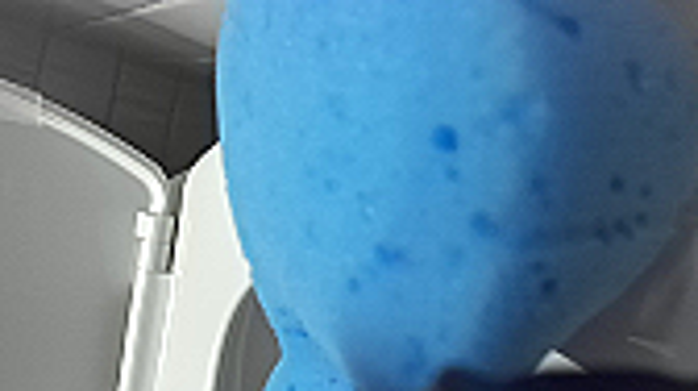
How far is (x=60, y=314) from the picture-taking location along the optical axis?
10.17 inches

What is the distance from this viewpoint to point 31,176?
0.811 feet

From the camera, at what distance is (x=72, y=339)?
26.2 centimetres

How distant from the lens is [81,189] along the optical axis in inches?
10.23

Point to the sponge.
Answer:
(446,180)

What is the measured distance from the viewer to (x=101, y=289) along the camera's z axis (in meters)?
0.27

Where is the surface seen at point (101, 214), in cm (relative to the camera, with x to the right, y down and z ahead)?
(-17.6, 1.1, 26.7)

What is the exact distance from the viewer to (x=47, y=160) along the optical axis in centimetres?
24.7

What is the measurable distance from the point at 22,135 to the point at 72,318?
0.433 ft

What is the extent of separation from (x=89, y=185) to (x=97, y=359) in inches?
5.14

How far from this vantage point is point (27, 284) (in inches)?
9.83

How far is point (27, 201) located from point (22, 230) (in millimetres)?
20

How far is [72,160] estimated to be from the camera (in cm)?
25.3

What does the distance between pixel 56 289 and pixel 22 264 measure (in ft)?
0.09

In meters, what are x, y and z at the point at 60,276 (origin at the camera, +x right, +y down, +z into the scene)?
(-0.200, 0.056, 0.258)
